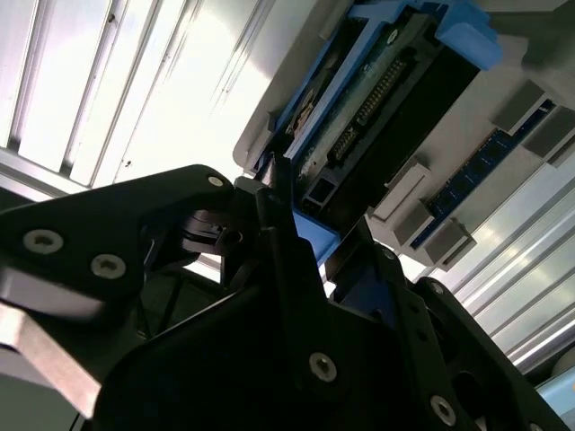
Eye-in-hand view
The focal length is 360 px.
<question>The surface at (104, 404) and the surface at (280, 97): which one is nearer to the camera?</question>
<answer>surface at (104, 404)</answer>
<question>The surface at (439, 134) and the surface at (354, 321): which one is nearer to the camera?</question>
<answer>surface at (354, 321)</answer>
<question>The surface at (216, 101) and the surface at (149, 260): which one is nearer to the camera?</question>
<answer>surface at (149, 260)</answer>
